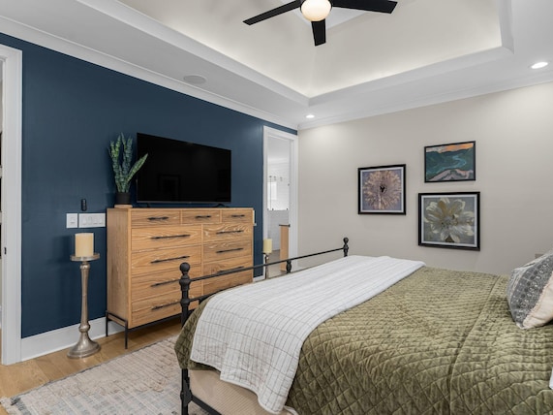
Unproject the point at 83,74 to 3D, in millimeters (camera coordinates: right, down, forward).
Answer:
(-1694, -1173, 2897)

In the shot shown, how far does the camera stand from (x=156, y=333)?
10.1ft

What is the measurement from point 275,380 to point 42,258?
91.9 inches

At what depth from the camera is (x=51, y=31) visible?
2.60 metres

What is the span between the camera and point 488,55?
9.80ft

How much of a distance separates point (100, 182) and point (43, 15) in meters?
1.31

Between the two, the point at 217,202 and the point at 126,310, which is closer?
the point at 126,310

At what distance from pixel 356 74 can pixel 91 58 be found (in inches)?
110

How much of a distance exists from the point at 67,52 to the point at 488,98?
167 inches

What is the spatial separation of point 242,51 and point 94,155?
1.78 metres

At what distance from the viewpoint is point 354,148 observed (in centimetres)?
463

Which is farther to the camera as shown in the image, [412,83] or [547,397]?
[412,83]

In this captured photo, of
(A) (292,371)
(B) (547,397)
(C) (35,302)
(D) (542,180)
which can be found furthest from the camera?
(D) (542,180)

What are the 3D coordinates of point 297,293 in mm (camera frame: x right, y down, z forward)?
(116, 461, 1730)

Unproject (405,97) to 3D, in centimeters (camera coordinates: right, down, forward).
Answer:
(161, -137, 397)

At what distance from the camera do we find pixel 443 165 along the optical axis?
385 cm

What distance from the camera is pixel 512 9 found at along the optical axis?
2.21 m

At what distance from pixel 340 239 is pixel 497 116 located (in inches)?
97.3

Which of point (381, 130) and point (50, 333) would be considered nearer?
point (50, 333)

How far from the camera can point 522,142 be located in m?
3.38

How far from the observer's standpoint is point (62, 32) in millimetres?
2609

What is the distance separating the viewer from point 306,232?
16.9 feet

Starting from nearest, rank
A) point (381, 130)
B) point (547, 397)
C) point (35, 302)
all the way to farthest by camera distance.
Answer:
point (547, 397)
point (35, 302)
point (381, 130)
